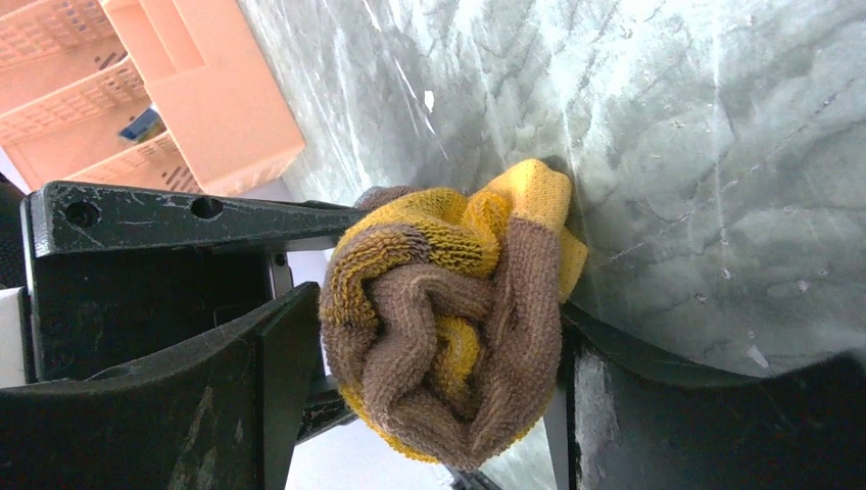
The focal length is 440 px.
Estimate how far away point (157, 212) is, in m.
0.140
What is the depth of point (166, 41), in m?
0.336
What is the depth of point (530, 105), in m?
0.111
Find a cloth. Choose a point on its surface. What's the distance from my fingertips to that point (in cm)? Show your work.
Where the fingertips would meet: at (423, 298), depth ≈ 14.9 cm
Cloth: at (455, 267), depth ≈ 10.1 cm
Ahead = object depth - fingertip depth = 10.1 - 14.9 = -4.8 cm
Right of the fingertips ≈ 0.9 cm
Down from the fingertips ≈ -1.3 cm
Total distance = √(ahead² + right² + down²) = √((-4.8)² + 0.9² + (-1.3)²) = 5.1 cm
